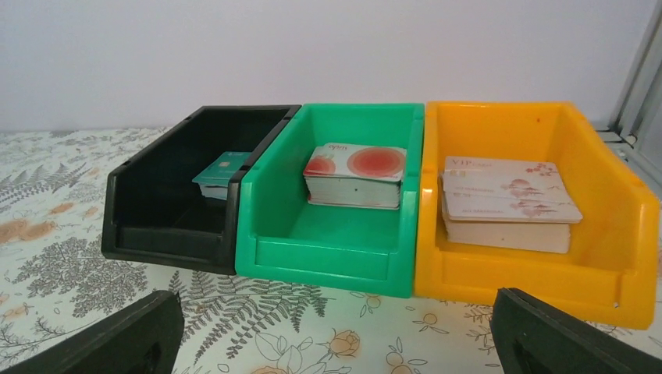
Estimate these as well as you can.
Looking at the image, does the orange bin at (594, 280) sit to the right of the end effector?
Yes.
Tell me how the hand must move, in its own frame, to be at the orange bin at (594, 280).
0.136 m right; 0.048 m down; 0.072 m forward.
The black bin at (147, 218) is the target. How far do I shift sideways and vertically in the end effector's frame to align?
0.168 m left; 0.076 m down.
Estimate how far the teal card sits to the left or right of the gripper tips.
0.129 m left.
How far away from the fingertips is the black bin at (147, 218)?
Approx. 0.255 m.
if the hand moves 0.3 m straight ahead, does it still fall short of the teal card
No.
